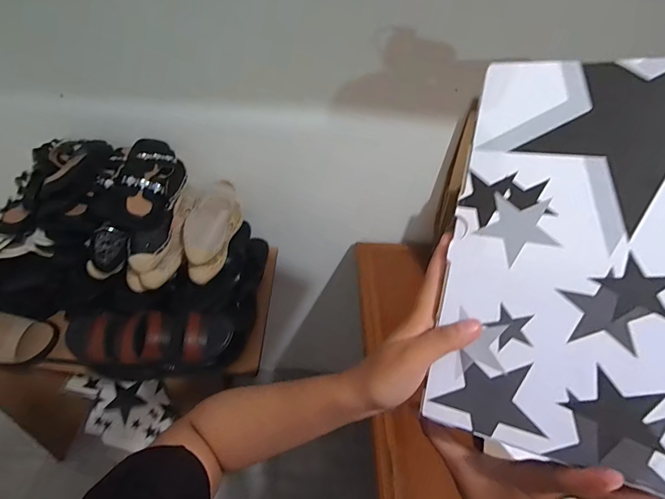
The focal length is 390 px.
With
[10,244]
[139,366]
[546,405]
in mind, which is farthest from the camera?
[10,244]

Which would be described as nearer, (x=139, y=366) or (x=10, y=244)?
(x=139, y=366)

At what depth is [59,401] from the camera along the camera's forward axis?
43.92 inches

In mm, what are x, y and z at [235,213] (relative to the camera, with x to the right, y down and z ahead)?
(-244, -88, 928)

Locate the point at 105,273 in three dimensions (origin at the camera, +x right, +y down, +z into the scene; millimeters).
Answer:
(-478, 51, 762)

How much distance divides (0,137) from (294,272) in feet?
2.861

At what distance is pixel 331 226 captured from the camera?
1302mm

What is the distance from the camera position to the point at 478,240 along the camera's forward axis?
0.301 metres

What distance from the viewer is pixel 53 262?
0.783m

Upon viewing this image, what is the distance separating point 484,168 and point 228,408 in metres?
0.311

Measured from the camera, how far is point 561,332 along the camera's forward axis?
27.4 cm

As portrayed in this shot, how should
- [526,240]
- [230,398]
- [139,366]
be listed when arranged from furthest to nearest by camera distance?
[139,366]
[230,398]
[526,240]

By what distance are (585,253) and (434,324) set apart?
0.358 ft

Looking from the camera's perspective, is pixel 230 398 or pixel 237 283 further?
pixel 237 283

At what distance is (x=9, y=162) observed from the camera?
70.9 cm

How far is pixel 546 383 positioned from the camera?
10.55 inches

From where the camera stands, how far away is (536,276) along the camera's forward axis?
0.287 metres

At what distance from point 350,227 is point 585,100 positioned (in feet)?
3.286

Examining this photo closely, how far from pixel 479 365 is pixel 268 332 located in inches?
42.68

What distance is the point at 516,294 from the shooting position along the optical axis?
287 millimetres

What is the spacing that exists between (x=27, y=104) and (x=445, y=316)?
0.833m

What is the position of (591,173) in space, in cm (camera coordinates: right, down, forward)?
(17.8, -5.3, 29.2)

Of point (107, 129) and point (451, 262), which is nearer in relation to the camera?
point (451, 262)
